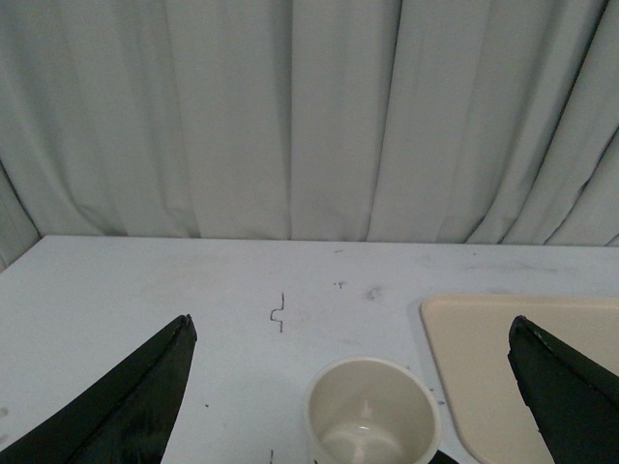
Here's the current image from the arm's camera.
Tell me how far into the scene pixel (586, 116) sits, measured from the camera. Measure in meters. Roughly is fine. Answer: Depth: 0.49 meters.
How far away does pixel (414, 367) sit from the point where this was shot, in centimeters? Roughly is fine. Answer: Somewhere near 41 centimeters.
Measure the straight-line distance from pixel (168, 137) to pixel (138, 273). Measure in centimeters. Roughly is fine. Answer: They're about 19 centimeters apart.
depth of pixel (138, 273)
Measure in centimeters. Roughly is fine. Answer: 55 centimeters from the camera.
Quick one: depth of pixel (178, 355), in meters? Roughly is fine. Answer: Estimated at 0.09 meters.
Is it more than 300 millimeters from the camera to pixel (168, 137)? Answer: Yep.
